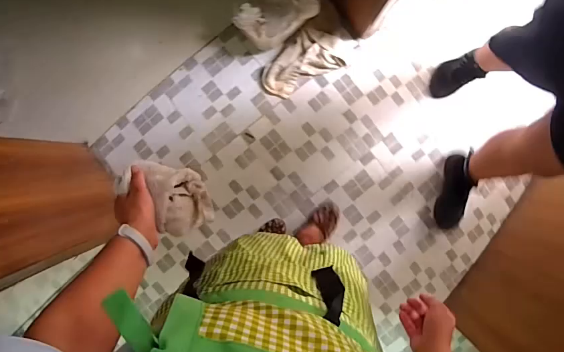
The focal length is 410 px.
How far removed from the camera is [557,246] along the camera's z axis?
3.105 feet

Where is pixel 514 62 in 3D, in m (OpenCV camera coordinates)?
(0.481, -0.241, 0.737)

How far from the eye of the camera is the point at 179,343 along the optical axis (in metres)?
0.231

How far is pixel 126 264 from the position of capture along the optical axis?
18.04 inches

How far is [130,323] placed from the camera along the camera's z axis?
257mm

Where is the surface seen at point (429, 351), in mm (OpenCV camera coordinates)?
(210, 252, 527)

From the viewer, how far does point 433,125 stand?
1.347m

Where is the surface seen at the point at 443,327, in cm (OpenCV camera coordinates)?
(23.3, 21.9, 53.6)

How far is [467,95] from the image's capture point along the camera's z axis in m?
1.299

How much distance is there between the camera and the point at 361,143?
4.415ft

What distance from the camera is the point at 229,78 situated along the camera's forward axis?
4.330 feet

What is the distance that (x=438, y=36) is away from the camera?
132.3 cm
